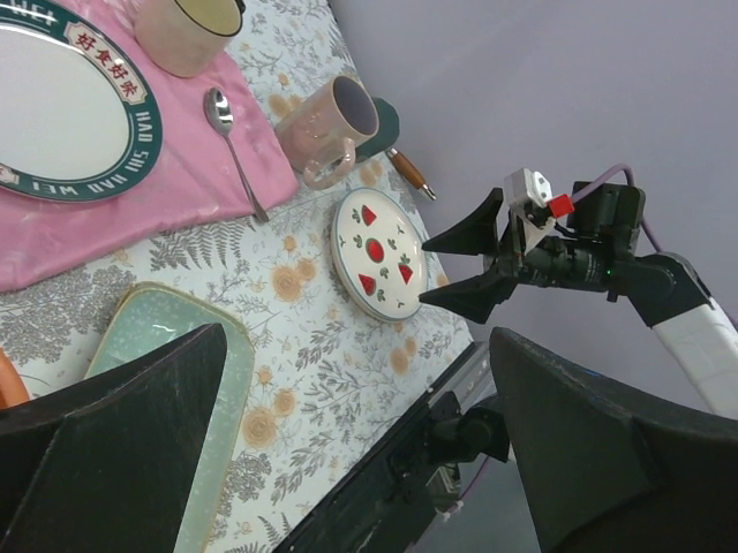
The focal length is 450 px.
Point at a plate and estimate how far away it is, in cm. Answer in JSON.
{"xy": [375, 241], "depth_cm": 68.4}
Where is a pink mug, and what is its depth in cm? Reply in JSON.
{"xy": [337, 120], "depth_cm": 54.2}
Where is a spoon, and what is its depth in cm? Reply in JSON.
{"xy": [219, 114], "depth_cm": 52.9}
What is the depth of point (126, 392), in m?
0.089
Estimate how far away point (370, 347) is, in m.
0.631
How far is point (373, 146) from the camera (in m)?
0.672
